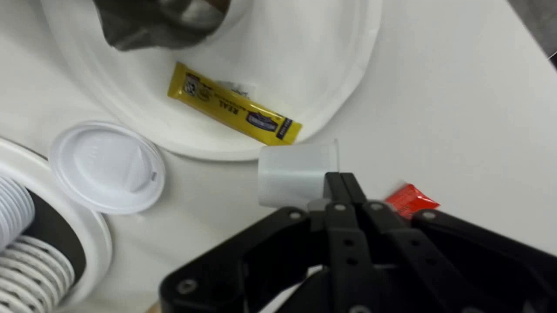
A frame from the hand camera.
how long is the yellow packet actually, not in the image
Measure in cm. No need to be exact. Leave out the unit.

11

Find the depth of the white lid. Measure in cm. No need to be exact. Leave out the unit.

28

